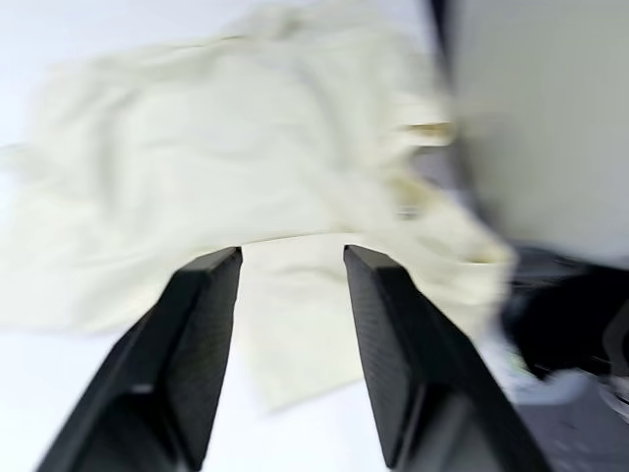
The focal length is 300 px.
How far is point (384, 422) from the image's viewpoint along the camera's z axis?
0.217ft

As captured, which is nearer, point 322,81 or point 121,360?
point 121,360

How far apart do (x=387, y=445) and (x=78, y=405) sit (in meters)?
0.06

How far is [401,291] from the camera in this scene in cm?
6.7

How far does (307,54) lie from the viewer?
1.067 ft

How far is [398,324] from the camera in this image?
2.36 inches

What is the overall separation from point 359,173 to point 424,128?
6.7 cm

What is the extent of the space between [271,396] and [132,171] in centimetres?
27.0

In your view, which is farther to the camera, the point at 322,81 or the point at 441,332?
the point at 322,81

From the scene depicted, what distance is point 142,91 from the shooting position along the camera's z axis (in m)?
0.36

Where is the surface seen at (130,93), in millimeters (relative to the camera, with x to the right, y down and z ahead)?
(-221, -187, 358)

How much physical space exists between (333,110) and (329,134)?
0.03 metres

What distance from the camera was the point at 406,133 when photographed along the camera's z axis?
26.3 cm

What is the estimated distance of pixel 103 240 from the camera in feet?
0.97

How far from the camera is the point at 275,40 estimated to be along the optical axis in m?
0.34

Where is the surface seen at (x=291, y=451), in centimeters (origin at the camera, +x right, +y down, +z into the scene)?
(-1.5, 13.7, 20.2)

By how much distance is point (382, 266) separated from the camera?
0.244 feet

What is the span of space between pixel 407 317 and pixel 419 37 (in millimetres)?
334

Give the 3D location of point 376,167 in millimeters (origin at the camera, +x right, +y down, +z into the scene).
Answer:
(56, -73, 264)

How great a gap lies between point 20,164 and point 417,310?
1.617 feet
